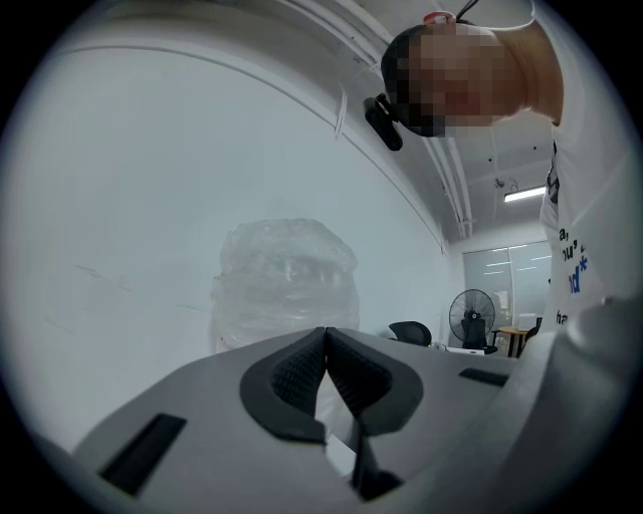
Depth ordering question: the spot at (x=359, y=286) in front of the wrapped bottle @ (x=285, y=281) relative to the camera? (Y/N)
N
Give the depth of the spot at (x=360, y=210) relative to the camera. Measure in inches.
27.8 in
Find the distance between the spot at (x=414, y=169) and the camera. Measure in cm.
167.5 cm
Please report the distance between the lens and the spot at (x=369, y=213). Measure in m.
0.757 m
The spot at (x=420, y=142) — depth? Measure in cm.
143.0 cm
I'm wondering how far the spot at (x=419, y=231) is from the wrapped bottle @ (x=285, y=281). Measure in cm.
156.9 cm
